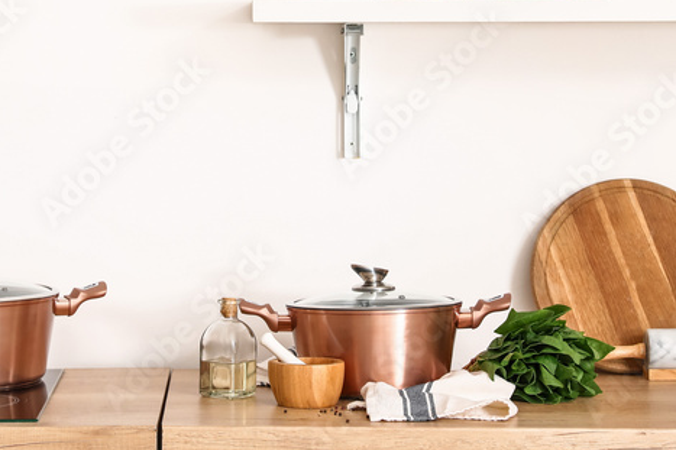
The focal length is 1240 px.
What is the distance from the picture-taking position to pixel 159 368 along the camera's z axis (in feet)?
7.25

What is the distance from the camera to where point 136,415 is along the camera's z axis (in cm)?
180

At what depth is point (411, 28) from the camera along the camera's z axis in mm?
2214

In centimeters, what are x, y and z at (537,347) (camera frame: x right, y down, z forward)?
(31, 19, 195)

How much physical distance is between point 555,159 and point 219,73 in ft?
2.05

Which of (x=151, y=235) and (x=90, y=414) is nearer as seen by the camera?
(x=90, y=414)

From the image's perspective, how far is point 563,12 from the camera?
1.99 metres

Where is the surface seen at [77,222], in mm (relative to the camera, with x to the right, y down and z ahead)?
(-465, -5, 2189)

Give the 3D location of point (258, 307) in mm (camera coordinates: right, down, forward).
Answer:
(-125, 129, 1949)

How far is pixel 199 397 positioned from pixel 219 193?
16.5 inches

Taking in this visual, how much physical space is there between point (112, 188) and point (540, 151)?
2.54ft

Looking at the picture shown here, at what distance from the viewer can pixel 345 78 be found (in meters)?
2.20

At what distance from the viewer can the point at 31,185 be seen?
218cm

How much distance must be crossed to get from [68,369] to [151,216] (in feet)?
1.00

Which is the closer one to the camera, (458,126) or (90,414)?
(90,414)

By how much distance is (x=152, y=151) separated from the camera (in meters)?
2.19

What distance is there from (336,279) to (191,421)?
21.1 inches

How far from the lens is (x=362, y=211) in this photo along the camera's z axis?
2.23 metres

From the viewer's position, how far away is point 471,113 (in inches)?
88.0

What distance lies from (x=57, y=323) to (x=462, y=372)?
29.3 inches
